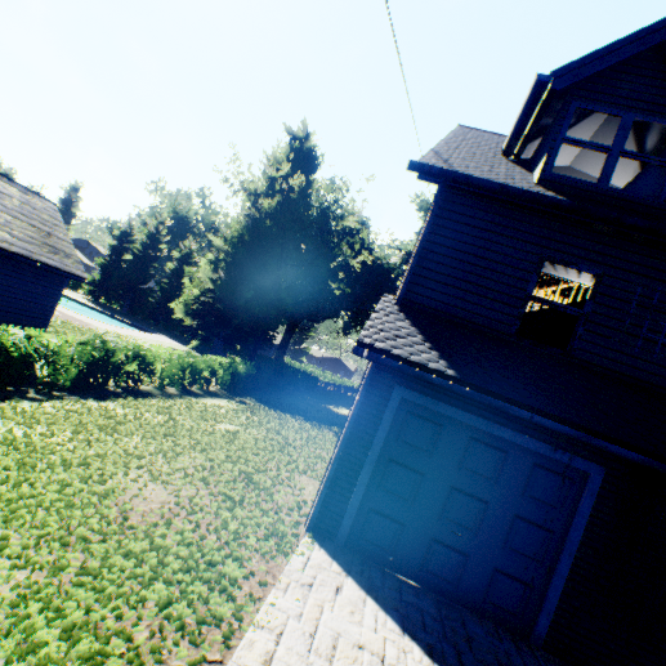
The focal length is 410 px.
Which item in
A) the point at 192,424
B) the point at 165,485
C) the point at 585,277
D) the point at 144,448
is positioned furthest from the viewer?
the point at 192,424

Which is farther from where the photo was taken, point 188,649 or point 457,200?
point 457,200

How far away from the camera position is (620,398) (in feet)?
21.6

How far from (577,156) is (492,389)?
7975mm

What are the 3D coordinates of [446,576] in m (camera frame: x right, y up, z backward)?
(1.87, -4.08, -7.06)

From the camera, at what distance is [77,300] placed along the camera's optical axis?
43704 mm

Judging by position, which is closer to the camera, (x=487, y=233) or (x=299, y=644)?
(x=299, y=644)

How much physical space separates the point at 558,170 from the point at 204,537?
1375 centimetres

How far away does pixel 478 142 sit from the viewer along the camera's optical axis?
438 inches

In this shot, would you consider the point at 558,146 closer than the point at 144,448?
Yes

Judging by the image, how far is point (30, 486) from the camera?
5.88 m

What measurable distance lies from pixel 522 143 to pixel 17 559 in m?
11.1

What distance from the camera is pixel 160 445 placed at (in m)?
9.30

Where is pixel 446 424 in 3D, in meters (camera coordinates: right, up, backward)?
(1.95, -1.60, -7.38)

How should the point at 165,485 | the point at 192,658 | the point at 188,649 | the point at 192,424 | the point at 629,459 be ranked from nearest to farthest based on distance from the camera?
1. the point at 192,658
2. the point at 188,649
3. the point at 629,459
4. the point at 165,485
5. the point at 192,424

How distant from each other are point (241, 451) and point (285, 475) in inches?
66.6

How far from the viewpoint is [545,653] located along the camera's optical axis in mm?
6627

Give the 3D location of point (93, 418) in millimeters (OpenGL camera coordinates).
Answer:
(-6100, -2161, -10018)

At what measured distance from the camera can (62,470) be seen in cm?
645

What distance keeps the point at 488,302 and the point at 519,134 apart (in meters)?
4.03

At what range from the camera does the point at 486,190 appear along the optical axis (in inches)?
292

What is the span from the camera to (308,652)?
4.34 metres

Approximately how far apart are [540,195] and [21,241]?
14696 mm
